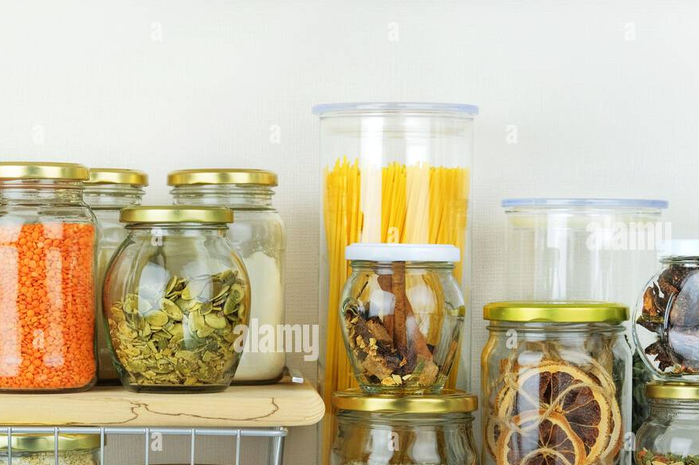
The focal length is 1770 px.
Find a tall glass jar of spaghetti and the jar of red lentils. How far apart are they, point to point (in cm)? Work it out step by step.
Tall glass jar of spaghetti: pixel (386, 205), depth ~ 107.5 cm
Jar of red lentils: pixel (30, 279), depth ~ 99.1 cm
Gap across the image ~ 21.0 cm
Depth gap = 107.5 - 99.1 = 8.4 cm
Straight-line distance = sqrt(gap across the image**2 + depth gap**2) = sqrt(21.0**2 + 8.4**2) = 22.6 cm
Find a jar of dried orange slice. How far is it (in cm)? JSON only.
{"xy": [556, 402], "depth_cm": 101.8}
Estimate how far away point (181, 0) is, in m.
1.157
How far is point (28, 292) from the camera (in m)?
0.990
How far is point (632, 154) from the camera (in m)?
1.160
